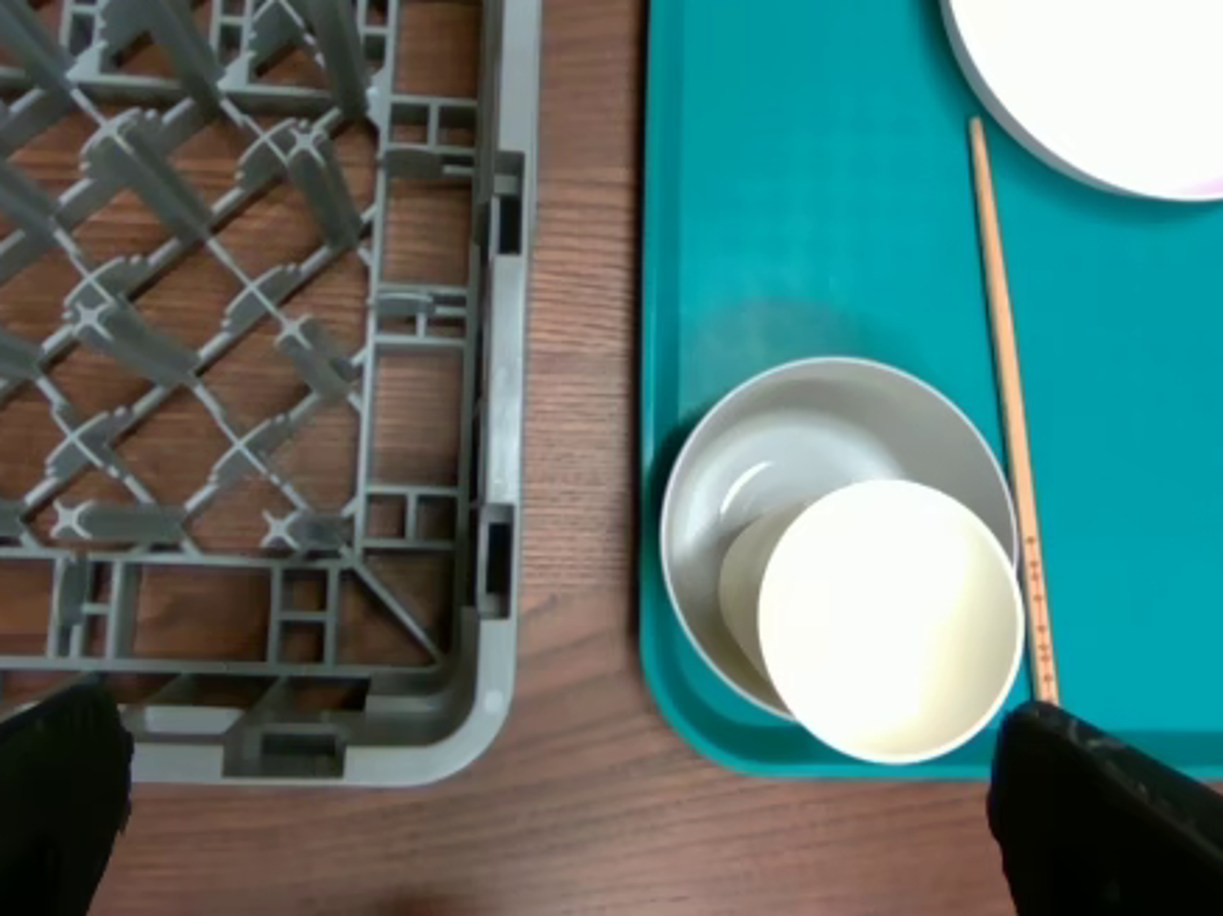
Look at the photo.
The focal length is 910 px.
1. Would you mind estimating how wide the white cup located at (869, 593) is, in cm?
7.6 centimetres
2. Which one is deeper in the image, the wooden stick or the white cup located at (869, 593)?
The wooden stick
